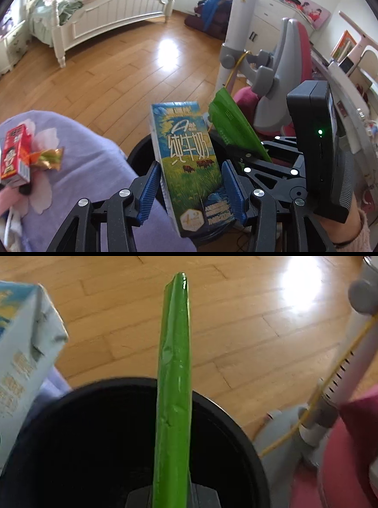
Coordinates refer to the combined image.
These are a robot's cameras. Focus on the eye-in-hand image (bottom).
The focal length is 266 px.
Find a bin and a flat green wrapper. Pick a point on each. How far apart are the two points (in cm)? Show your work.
Bin: at (101, 442), depth: about 32.6 cm
Flat green wrapper: at (174, 417), depth: about 7.8 cm
Offset across the image: about 10.1 cm
Depth offset = 32.6 - 7.8 = 24.8 cm
Straight-line distance = sqrt(offset across the image^2 + depth offset^2) = sqrt(10.1^2 + 24.8^2) = 26.8 cm
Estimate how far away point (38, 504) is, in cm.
26.1
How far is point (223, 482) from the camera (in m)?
0.28
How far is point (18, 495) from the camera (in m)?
0.23
